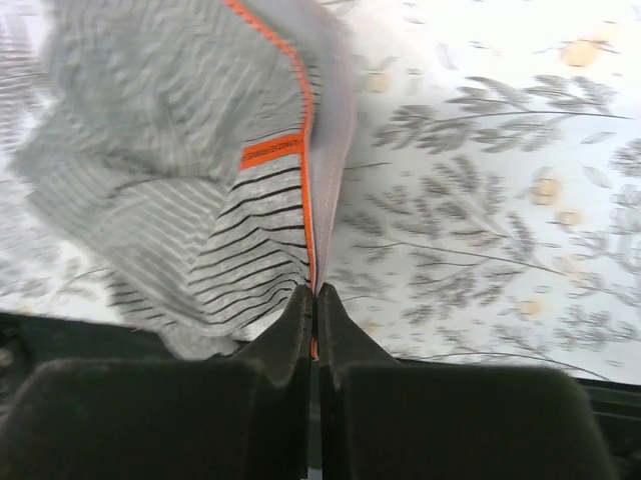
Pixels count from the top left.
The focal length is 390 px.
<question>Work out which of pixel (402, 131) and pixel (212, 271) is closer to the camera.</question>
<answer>Pixel (402, 131).</answer>
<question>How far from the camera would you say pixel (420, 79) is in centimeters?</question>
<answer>About 18.8cm.</answer>
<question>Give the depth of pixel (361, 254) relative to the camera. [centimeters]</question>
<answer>About 23.3cm.</answer>
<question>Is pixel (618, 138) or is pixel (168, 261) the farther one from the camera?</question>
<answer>Pixel (168, 261).</answer>
